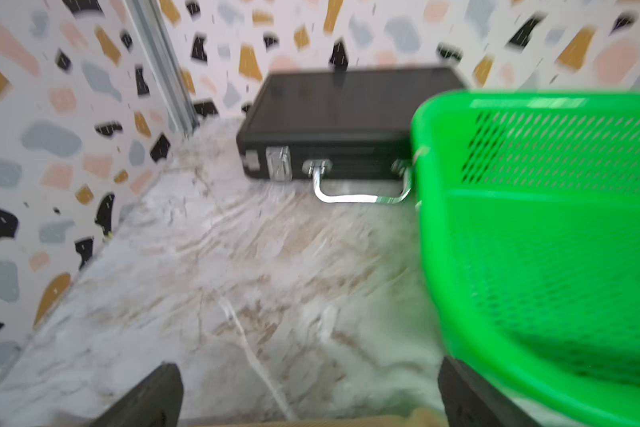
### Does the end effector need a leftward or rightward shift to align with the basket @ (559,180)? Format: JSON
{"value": "right"}

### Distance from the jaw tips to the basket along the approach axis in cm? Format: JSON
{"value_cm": 20.7}

